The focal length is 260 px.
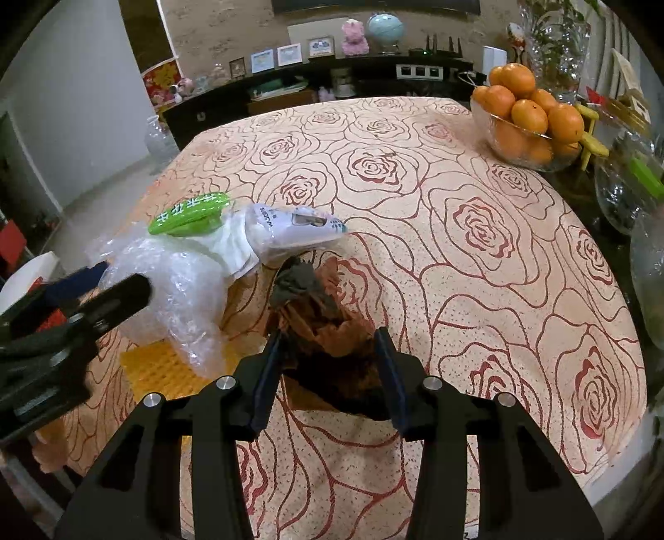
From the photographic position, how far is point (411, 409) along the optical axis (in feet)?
0.220

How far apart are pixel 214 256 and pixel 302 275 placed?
8.3 centimetres

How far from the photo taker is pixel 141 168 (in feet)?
5.710

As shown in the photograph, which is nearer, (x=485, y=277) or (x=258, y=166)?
(x=485, y=277)

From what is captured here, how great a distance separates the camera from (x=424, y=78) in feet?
2.991

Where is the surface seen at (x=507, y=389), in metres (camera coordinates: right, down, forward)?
(0.112, 0.073, 0.121)

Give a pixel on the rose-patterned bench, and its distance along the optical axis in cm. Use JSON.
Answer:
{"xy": [477, 216], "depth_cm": 21.3}

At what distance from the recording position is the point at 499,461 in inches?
1.70

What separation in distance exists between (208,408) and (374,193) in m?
0.239

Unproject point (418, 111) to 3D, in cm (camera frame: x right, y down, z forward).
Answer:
(17.1, -31.7, 40.5)

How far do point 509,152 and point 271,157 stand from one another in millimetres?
334

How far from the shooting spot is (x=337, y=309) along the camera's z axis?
0.112 m

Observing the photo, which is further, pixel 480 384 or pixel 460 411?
pixel 480 384

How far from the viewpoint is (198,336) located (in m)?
0.129

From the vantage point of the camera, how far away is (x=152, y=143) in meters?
1.352

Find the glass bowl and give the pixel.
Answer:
[489, 128]

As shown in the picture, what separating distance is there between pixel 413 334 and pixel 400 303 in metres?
0.024

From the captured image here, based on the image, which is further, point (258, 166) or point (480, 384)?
point (258, 166)

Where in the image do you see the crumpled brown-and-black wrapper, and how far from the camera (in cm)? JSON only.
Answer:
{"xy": [327, 327], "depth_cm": 10.8}

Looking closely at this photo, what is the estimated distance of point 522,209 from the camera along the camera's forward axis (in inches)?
8.31
